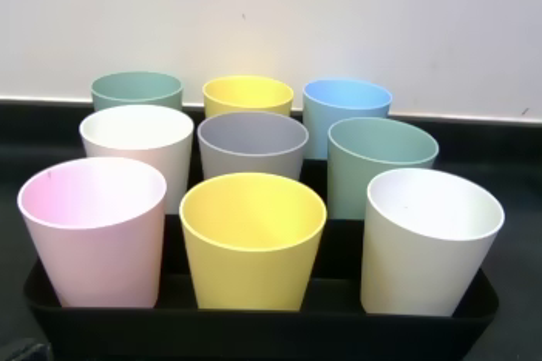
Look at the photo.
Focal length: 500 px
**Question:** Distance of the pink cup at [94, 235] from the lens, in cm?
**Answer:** I'd say 23.6 centimetres.

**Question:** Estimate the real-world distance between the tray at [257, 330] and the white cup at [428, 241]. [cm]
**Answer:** roughly 9.8 centimetres

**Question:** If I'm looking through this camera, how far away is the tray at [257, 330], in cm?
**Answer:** About 26.3 centimetres.

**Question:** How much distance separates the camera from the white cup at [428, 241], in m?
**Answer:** Roughly 0.244 metres.

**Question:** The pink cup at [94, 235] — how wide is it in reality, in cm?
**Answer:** Maybe 6.6 centimetres.

